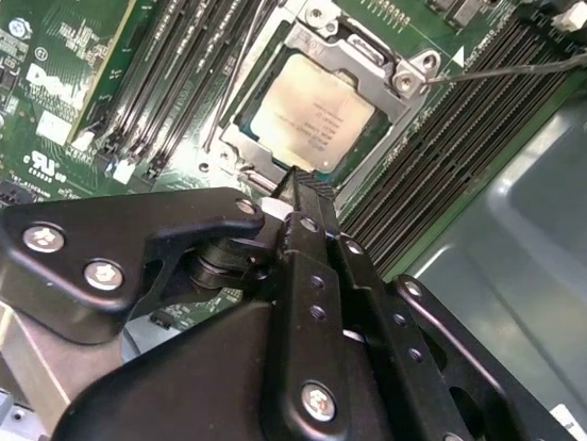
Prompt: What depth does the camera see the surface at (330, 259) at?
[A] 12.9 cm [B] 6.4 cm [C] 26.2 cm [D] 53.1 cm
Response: A

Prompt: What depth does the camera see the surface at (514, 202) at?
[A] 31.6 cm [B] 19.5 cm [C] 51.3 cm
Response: B

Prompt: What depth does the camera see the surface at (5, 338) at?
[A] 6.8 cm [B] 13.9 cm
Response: A

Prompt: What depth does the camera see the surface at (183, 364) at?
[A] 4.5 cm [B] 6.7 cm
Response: B

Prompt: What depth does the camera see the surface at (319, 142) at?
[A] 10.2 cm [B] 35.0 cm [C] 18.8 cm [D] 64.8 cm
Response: C

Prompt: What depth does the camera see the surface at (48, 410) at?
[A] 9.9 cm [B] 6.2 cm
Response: B

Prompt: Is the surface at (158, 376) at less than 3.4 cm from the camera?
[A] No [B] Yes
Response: A

